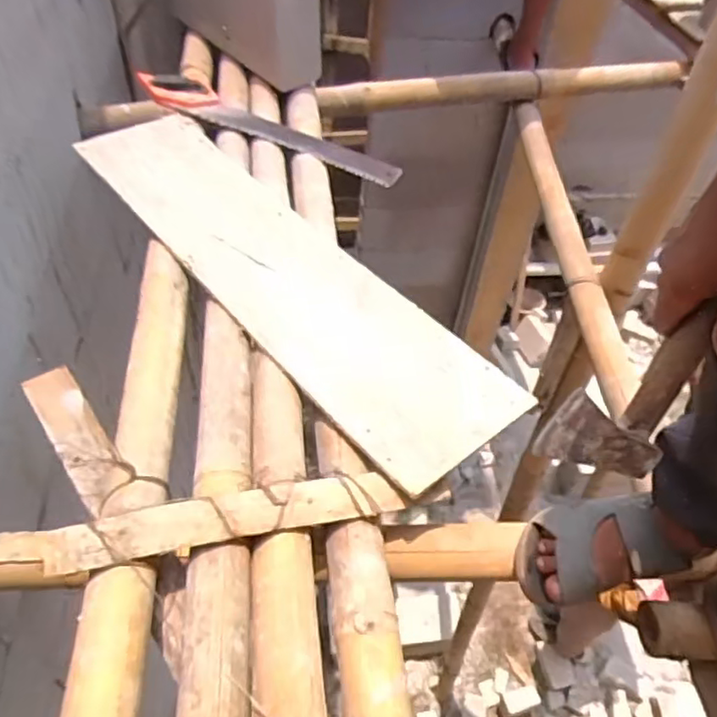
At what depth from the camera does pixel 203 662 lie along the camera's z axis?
534mm

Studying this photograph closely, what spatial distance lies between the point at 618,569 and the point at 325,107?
3.865 ft

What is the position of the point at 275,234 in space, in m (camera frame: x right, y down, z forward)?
(-0.124, -0.186, 0.941)

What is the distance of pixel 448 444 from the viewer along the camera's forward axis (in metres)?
0.700

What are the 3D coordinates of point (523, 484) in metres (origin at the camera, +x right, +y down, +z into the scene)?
(0.436, 0.333, 1.656)

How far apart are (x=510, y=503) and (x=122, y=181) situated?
51.29 inches

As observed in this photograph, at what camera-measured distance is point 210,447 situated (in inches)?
27.31

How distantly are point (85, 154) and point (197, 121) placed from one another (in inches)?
8.41

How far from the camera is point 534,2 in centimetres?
157.2

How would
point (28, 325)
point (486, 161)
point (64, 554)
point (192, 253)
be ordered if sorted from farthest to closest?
1. point (486, 161)
2. point (28, 325)
3. point (192, 253)
4. point (64, 554)

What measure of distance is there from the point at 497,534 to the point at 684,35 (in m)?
1.520

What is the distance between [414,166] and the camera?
211.4cm

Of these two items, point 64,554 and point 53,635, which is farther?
point 53,635

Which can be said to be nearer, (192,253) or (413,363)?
(413,363)

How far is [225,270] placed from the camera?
87.5 centimetres

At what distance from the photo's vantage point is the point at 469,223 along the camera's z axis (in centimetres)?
242.0

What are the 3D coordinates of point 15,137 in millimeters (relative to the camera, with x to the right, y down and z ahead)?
(-555, -357, 1014)

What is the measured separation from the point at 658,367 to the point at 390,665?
1.173 ft

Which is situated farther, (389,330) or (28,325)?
(28,325)

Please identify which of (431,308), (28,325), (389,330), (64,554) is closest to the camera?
(64,554)

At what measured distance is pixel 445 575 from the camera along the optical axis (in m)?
0.713

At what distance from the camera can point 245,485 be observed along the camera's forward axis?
0.663m

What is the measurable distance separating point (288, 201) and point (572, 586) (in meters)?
0.690
